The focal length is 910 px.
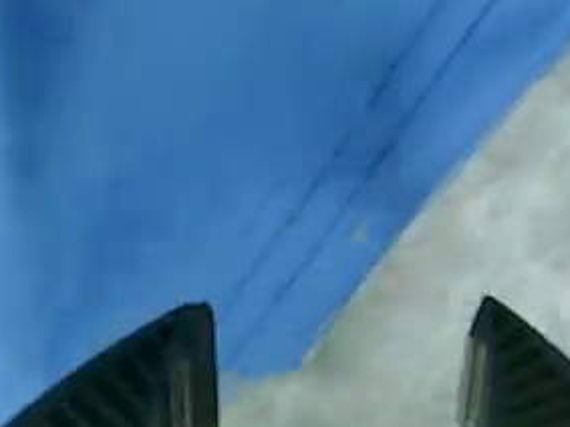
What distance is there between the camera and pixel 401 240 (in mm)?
155

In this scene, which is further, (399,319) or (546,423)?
(399,319)

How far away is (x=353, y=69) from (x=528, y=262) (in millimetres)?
48

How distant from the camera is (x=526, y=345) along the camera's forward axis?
0.121 m

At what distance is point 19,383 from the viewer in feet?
0.579

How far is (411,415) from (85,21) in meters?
0.095

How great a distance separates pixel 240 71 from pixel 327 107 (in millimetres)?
15

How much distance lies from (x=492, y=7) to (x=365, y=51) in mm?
19

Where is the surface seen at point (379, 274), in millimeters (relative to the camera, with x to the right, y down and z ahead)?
(16, 11, 159)

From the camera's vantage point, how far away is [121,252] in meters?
0.160

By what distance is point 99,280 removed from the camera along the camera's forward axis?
0.164m

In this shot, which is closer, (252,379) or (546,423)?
(546,423)

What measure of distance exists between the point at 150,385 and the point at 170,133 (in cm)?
4.7

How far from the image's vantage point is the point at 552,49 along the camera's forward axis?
0.451 ft

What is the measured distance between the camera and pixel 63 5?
14.0 cm

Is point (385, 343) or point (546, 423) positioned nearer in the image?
point (546, 423)

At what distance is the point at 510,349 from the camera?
0.396 ft

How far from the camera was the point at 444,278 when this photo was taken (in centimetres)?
15.9

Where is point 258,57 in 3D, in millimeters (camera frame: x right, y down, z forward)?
(-4, -23, 133)

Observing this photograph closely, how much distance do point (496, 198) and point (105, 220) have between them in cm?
6.6

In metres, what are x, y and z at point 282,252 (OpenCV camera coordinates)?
(0.000, 0.007, 0.157)
